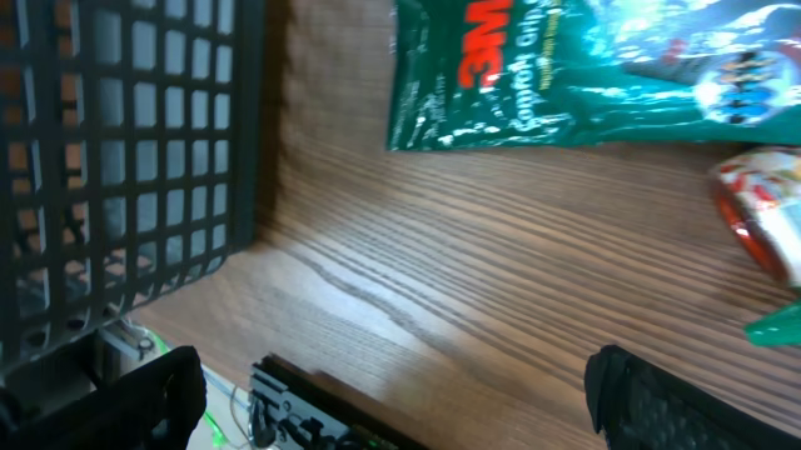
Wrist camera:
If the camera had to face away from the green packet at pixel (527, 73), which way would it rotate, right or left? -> Left.
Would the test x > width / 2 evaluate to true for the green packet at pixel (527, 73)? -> Yes.
